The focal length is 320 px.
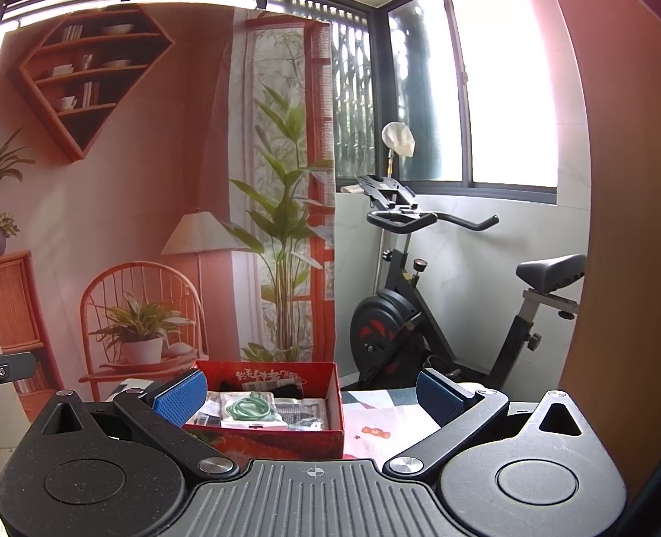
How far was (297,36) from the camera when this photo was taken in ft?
3.199

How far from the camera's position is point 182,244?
91.4 cm

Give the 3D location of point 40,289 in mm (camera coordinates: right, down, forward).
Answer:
(-863, 40, 674)

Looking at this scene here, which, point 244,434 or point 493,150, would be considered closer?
point 244,434

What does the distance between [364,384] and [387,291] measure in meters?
0.480

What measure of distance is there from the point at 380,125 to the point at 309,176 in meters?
0.919

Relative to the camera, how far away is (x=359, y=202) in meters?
1.624

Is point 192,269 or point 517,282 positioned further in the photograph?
point 517,282

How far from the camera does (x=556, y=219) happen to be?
3.098 feet

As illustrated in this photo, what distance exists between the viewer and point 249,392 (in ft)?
1.989

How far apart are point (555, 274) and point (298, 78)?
102.4 cm

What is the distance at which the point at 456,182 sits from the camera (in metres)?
1.483

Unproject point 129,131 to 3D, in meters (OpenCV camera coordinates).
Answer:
(-0.585, -0.421, 0.760)

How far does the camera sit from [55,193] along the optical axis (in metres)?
0.668

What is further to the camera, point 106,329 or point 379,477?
point 106,329

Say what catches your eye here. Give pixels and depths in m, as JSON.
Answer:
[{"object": "black exercise bike", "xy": [423, 316], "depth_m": 1.202}, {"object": "patterned tablecloth", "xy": [383, 421], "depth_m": 0.645}, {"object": "red cardboard box", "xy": [336, 408], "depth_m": 0.527}]

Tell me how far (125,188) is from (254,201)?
0.419 metres

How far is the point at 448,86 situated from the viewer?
1.445m
